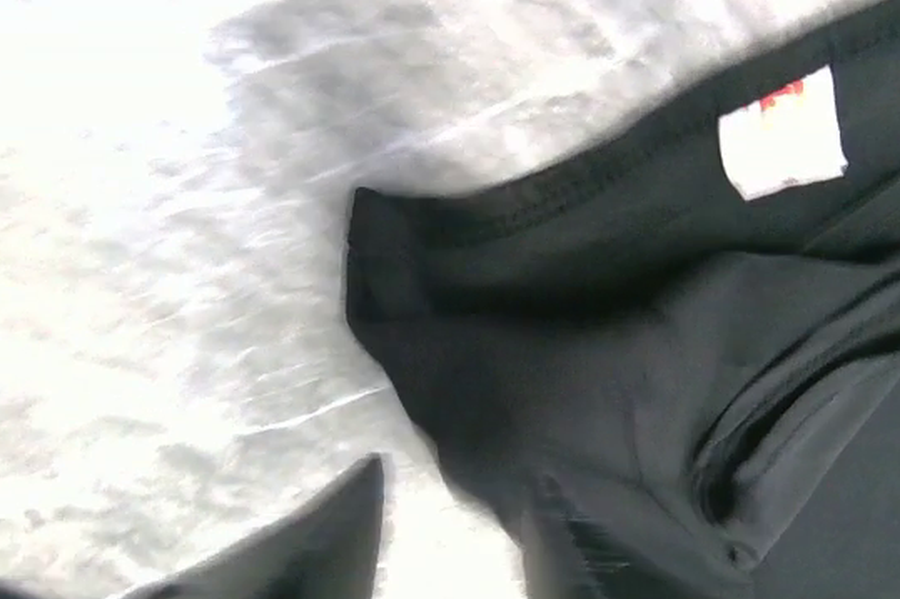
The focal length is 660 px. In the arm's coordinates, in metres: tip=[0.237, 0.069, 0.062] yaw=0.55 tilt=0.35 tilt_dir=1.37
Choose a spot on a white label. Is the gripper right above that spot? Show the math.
White label: at (782, 130)
Going straight down, the gripper lands at: (417, 359)
Error right in the picture ≈ 0.100 m
Error up in the picture ≈ 0.058 m
Picture right, in the arm's axes = (cos(yaw), sin(yaw)) = (cos(0.55), sin(0.55)) = (0.853, 0.523)
Picture up, in the arm's axes = (-sin(yaw), cos(yaw)) = (-0.523, 0.853)
Move = error right × picture right + error up × picture up = 0.100 × (0.853, 0.523) + 0.058 × (-0.523, 0.853) = (0.055, 0.102) m
Goal = tip + move = (0.237, 0.069) + (0.055, 0.102) = (0.292, 0.171) m
Distance to move = √(0.055² + 0.102²) = 0.116 m
Lined up (within 0.02 m)? 0.116 ≥ 0.02, so no
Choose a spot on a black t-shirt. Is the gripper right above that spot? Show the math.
Black t-shirt: at (611, 327)
Going straight down, the gripper lands at: (417, 359)
Error right in the picture ≈ 0.057 m
Error up in the picture ≈ 0.005 m
Picture right, in the arm's axes = (cos(yaw), sin(yaw)) = (cos(0.55), sin(0.55)) = (0.853, 0.523)
Picture up, in the arm's axes = (-sin(yaw), cos(yaw)) = (-0.523, 0.853)
Move = error right × picture right + error up × picture up = 0.057 × (0.853, 0.523) + 0.005 × (-0.523, 0.853) = (0.046, 0.034) m
Goal = tip + move = (0.237, 0.069) + (0.046, 0.034) = (0.283, 0.103) m
Distance to move = √(0.046² + 0.034²) = 0.057 m
Lined up (within 0.02 m)? 0.057 ≥ 0.02, so no
